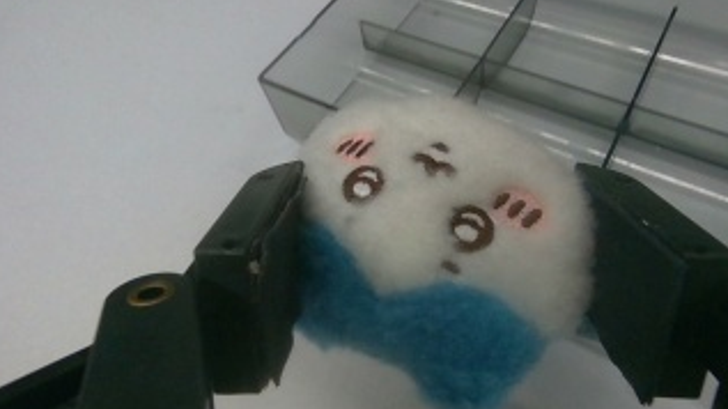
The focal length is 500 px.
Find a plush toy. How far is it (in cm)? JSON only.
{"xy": [446, 233], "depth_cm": 7.2}
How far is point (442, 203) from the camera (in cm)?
7.4
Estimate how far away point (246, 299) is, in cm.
6.7
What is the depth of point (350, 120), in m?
0.09
